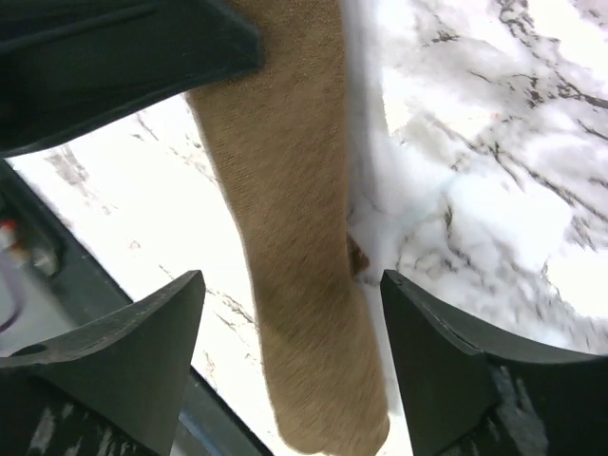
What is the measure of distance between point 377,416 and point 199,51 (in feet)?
0.583

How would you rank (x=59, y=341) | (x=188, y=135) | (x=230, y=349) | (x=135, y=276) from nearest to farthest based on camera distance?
1. (x=59, y=341)
2. (x=188, y=135)
3. (x=230, y=349)
4. (x=135, y=276)

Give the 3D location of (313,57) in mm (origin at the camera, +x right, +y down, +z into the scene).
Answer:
(3, -60, 129)

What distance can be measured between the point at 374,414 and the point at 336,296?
0.071 meters

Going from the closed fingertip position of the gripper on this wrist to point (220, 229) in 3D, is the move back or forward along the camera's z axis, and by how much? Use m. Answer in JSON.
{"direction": "forward", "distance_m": 0.068}

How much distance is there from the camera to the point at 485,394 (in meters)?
0.064

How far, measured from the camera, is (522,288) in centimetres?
14.3

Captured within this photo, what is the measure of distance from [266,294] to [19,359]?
3.89 inches

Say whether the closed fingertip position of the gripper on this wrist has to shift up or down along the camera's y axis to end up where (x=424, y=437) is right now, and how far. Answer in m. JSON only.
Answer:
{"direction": "down", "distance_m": 0.035}

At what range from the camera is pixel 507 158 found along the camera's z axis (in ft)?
0.418

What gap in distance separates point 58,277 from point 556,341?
40.6 cm

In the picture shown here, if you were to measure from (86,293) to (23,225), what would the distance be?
86mm

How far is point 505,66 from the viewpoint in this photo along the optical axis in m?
0.117

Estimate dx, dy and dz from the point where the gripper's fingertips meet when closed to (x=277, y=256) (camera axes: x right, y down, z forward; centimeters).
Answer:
(-0.6, -0.9, 0.2)

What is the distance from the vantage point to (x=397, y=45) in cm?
13.1

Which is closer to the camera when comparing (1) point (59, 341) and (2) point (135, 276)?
(1) point (59, 341)

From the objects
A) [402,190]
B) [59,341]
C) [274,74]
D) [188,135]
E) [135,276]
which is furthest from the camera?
[135,276]

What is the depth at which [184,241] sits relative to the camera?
0.239 m

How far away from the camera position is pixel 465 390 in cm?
7.2

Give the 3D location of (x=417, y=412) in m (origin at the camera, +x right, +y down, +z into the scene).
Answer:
(0.031, 0.052, 0.104)

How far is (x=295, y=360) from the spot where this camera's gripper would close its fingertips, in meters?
0.041

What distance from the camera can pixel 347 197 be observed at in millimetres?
155

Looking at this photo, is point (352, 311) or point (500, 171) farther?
point (352, 311)

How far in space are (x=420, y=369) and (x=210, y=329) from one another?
19.6cm

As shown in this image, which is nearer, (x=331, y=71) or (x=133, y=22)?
(x=133, y=22)

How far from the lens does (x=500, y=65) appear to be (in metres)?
0.118

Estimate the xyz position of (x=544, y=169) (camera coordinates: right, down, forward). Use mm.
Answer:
(79, -20, 123)
